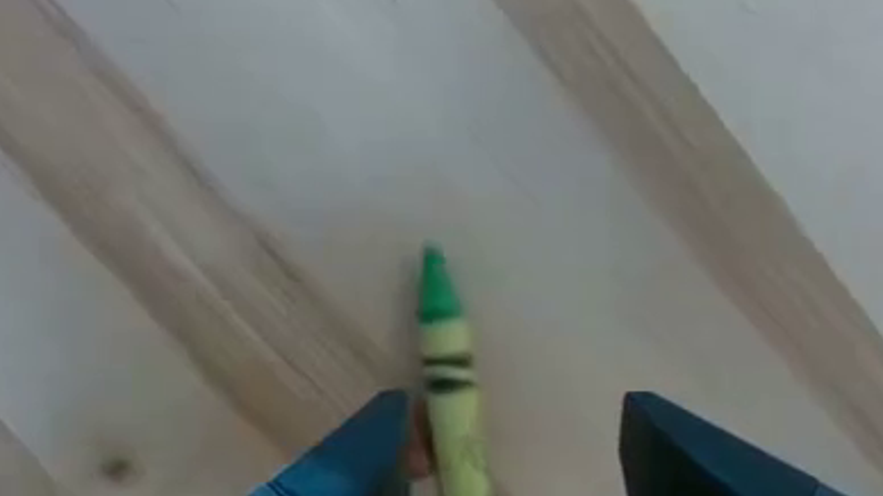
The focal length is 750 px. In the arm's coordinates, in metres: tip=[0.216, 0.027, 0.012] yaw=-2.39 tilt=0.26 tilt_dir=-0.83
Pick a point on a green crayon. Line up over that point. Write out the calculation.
Green crayon: at (451, 424)
Spot straight below the gripper: (524, 398)
Gap right in the picture ≈ -0.013 m
Gap up in the picture ≈ -0.005 m
Picture right, in the arm's axes = (cos(yaw), sin(yaw)) = (cos(-2.39), sin(-2.39)) = (-0.731, -0.683)
Picture up, in the arm's axes = (-sin(yaw), cos(yaw)) = (0.683, -0.731)
Move = gap right * picture right + gap up * picture up = -0.013 * (-0.731, -0.683) + (-0.005) * (0.683, -0.731) = (0.006, 0.013) m
Target = tip + move = (0.216, 0.027) + (0.006, 0.013) = (0.222, 0.040) m
Distance to move = sqrt(0.006^2 + 0.013^2) = 0.014 m
Lined up before the move (within 0.02 m)? 0.014 < 0.02, so yes
